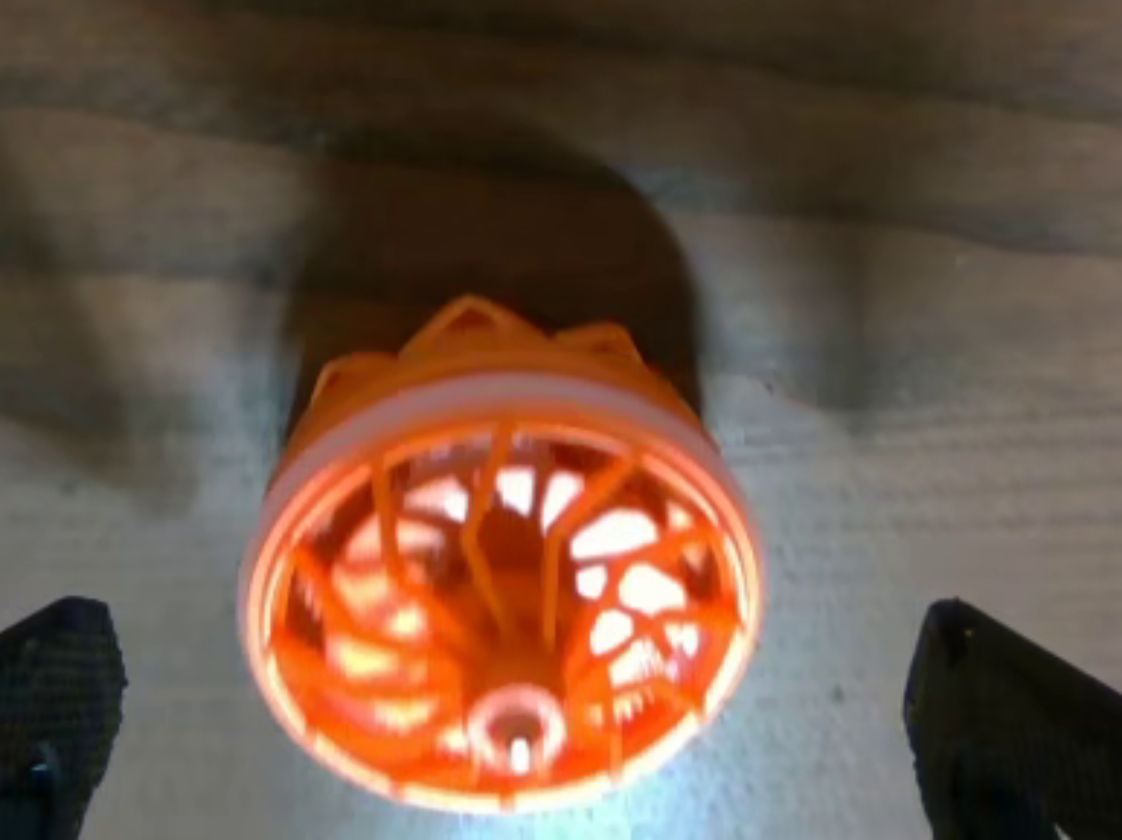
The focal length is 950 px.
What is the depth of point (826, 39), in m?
0.09
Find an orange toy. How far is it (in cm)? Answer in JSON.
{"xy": [501, 579], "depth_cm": 8.5}
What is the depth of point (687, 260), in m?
0.10
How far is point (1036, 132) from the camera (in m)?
0.10
